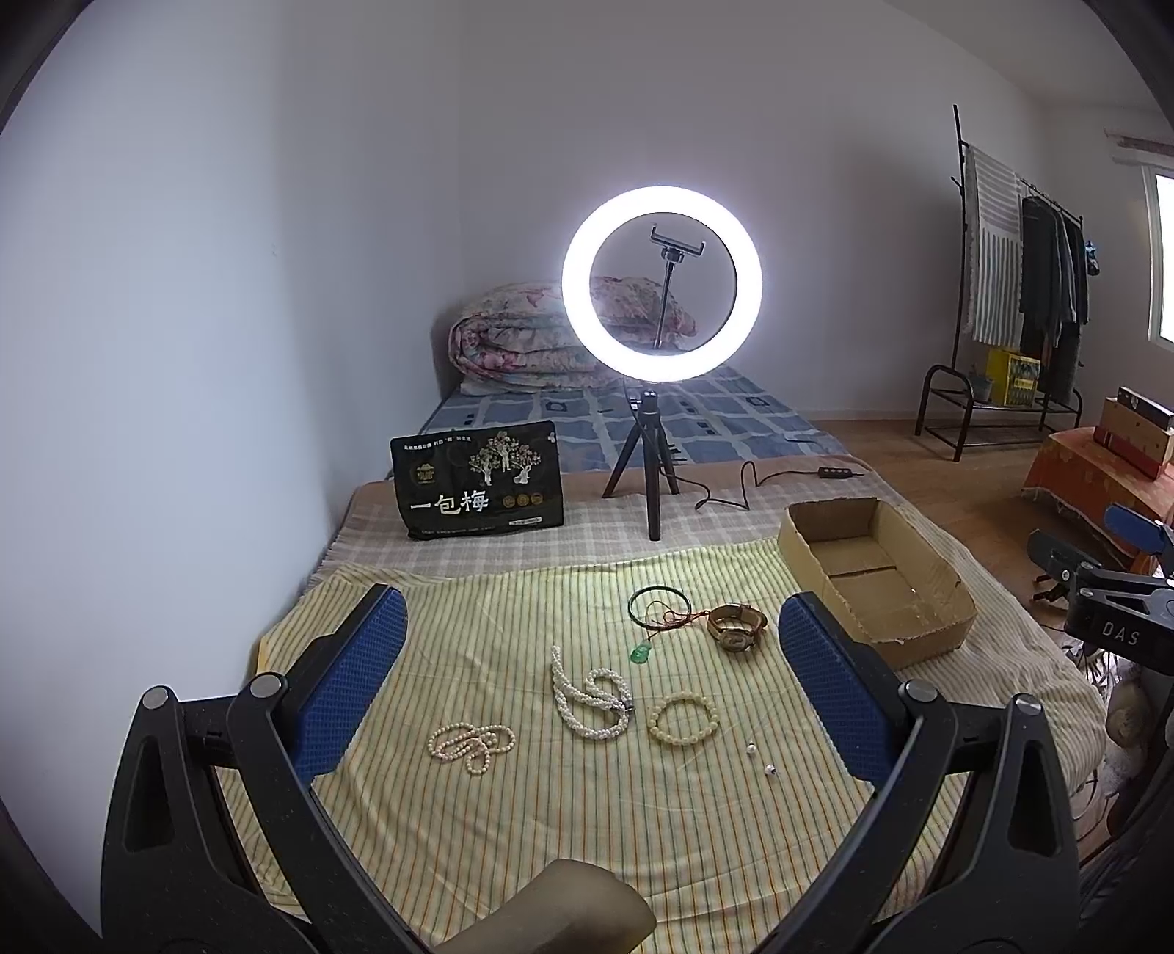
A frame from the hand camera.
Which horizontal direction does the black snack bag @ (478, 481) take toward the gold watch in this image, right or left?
Right.
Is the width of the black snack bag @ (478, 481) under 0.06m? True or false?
False.
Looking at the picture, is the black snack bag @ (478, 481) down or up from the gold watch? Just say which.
Up.
